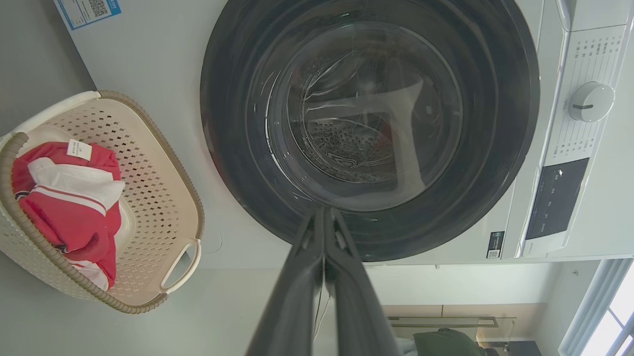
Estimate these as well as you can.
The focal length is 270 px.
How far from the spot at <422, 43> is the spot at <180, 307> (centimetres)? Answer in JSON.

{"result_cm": 73.8}

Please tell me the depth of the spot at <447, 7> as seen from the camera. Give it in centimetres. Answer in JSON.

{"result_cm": 31.9}

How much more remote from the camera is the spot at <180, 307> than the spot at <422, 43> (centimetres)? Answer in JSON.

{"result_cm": 29.3}

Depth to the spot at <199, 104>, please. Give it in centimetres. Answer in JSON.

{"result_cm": 42.5}

